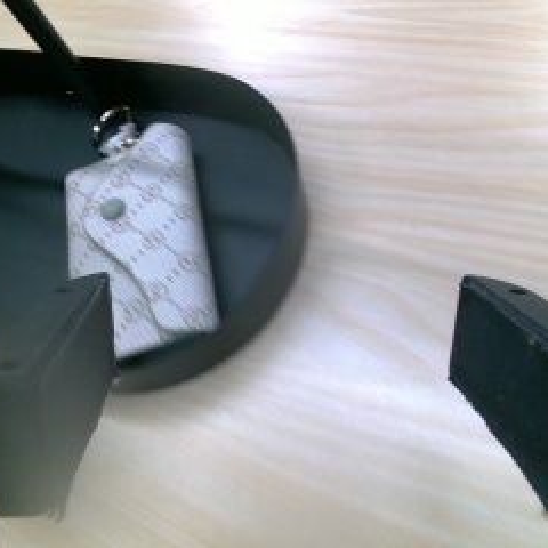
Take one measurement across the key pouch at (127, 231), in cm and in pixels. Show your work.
Actual size: about 6.1 cm
Endpoints: (69, 242), (202, 219)
Apparent size = sqrt((202 - 69)^2 + (242 - 219)^2) = 135 px
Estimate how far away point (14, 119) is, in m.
0.304
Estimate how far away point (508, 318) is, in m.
0.081
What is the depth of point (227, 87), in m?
0.232
